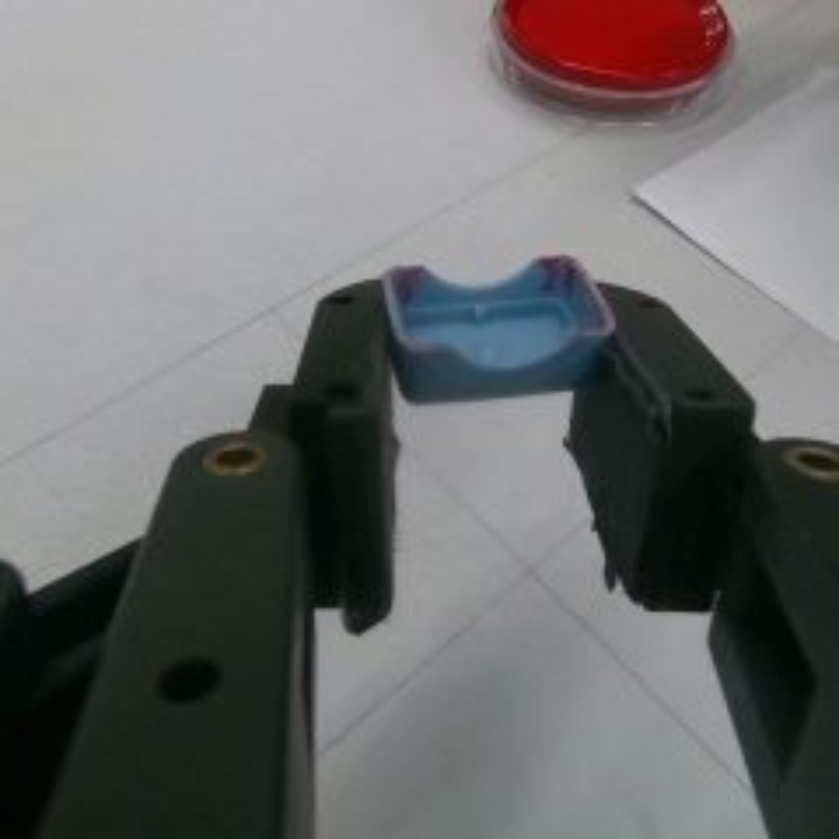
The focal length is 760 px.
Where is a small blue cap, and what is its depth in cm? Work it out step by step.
Location: (498, 326)
Opposite edges: (391, 337), (614, 321)
Size in the image = √((614 − 391)² + (337 − 321)²) = 224 px
Real size ≈ 3.0 cm
Distance from the camera = focal length × real size / size in the image = 760 × 3.0 / 224 = 10.2 cm
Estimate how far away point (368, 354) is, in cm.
9.4
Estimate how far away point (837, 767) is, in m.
0.06
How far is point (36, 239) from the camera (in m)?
0.20
